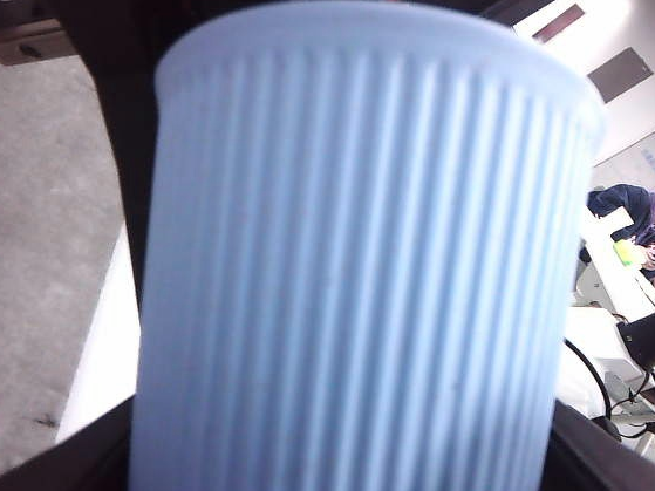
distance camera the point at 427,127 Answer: Approx. 2.4 inches.
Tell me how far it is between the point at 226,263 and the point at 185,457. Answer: Approx. 1.0 inches.
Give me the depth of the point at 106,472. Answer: Approx. 3.1 inches.
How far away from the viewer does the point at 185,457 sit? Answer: Approx. 2.7 inches.
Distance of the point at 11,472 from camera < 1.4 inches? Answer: No.
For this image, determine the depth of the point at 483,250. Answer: Approx. 2.5 inches.
